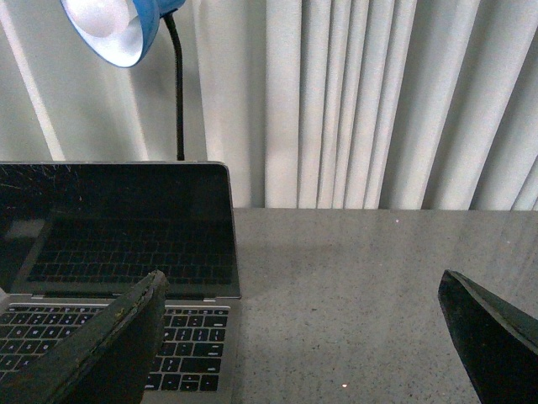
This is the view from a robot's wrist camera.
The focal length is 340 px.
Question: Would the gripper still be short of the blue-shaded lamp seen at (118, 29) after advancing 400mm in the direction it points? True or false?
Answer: False.

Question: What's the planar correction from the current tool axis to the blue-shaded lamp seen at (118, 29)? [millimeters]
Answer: 165mm left, 56mm up.

